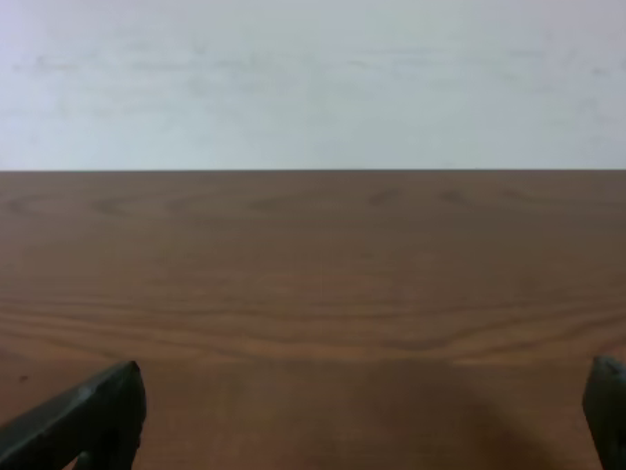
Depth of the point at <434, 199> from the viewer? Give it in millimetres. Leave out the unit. 518
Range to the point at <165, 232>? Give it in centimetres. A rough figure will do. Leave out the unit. 49
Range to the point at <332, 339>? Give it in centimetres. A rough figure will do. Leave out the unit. 34
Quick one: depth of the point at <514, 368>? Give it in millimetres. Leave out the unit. 302
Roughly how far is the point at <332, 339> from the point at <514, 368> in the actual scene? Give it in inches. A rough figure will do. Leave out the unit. 5
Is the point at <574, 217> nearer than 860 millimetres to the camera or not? yes
